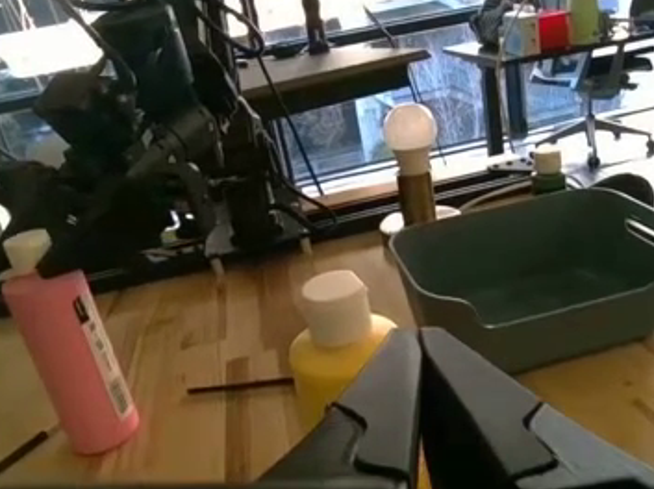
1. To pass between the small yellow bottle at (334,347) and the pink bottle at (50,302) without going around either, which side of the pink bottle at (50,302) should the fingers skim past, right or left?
Right.
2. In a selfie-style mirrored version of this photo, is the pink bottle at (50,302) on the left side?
No.
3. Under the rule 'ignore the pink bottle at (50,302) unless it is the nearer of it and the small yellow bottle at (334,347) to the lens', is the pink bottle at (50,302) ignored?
Yes.
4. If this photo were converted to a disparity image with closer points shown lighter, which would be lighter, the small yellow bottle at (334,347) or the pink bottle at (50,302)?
The small yellow bottle.
